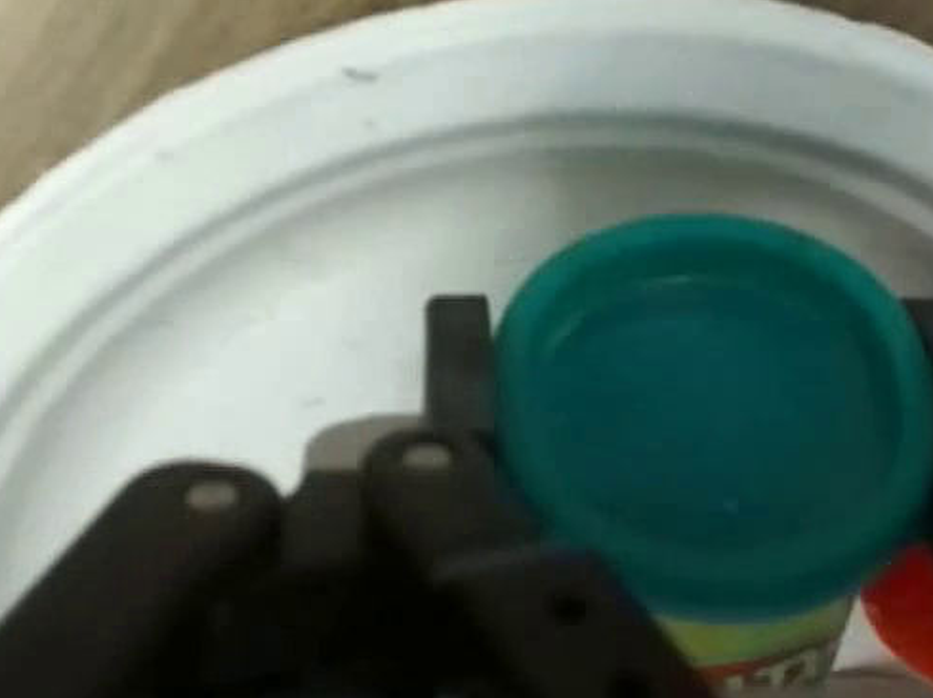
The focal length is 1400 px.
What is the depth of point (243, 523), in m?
0.113
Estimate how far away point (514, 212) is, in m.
0.185
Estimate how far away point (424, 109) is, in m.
0.168
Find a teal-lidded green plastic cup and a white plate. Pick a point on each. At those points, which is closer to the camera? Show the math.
Teal-lidded green plastic cup: at (716, 376), depth: about 15.6 cm
White plate: at (166, 319), depth: about 18.5 cm
Comparison: 15.6 < 18.5
Closer to the camera: teal-lidded green plastic cup
